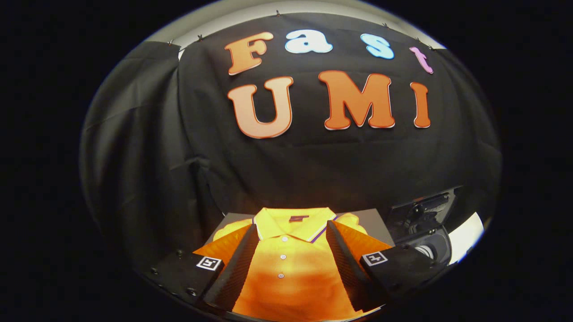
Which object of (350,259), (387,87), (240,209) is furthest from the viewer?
(240,209)

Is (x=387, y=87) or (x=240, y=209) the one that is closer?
(x=387, y=87)

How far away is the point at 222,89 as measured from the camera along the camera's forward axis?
601 millimetres

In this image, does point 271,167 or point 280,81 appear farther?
point 271,167

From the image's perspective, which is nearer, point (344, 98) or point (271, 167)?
point (344, 98)

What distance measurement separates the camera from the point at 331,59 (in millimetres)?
498

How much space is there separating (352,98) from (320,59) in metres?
0.28

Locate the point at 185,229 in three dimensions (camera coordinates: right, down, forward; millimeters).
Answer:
(-579, 416, 546)

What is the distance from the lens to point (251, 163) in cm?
75.4

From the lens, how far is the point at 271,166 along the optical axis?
74.4 centimetres

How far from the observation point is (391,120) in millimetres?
582

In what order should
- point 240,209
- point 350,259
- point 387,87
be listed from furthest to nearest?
1. point 240,209
2. point 387,87
3. point 350,259

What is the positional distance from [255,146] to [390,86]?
0.83 m

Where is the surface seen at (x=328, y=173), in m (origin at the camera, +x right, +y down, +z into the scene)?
(0.196, 0.058, 0.722)

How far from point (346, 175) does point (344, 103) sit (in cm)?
41.4

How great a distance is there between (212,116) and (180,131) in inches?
8.49

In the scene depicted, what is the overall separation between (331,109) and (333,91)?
0.10 metres

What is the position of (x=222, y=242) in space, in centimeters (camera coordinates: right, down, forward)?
(-5.7, 7.6, 9.3)

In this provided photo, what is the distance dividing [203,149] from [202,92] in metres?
0.38

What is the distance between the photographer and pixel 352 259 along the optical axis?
6.7 centimetres

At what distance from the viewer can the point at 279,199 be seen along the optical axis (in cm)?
81.6

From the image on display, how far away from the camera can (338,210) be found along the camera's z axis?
798 millimetres

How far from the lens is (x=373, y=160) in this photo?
67.1cm
